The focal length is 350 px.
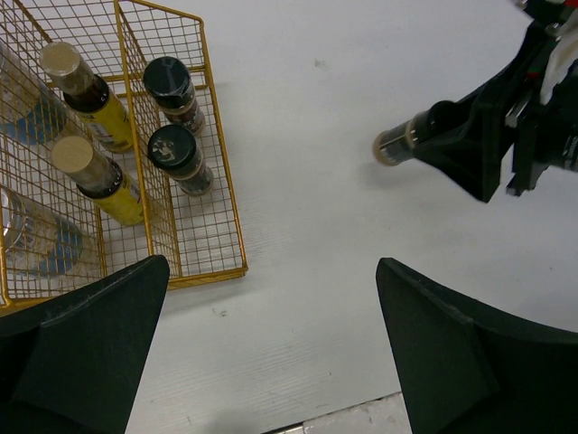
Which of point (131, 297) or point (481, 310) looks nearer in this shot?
point (481, 310)

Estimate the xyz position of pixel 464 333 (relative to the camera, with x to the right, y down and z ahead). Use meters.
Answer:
(0.039, 0.024, 0.077)

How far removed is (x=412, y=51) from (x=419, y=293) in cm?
51.1

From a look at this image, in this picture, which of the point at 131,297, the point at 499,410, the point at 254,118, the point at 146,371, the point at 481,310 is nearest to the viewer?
the point at 499,410

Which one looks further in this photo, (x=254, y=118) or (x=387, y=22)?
(x=387, y=22)

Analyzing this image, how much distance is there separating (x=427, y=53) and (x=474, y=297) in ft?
1.151

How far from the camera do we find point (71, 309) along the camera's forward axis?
8.7cm

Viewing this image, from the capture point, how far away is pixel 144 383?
0.386 meters

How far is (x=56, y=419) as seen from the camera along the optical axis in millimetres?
79

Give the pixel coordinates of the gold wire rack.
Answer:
[209,271]

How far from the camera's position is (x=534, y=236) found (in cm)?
47.7

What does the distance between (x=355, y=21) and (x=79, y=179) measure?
44.6cm

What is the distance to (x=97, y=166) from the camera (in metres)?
0.250

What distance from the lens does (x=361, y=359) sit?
41.8 cm

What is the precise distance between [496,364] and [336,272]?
1.219 ft

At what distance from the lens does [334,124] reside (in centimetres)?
47.3

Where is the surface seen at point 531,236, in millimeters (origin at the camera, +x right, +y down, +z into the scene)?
(336, 19, 476)

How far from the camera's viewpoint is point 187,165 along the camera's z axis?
29.8 cm
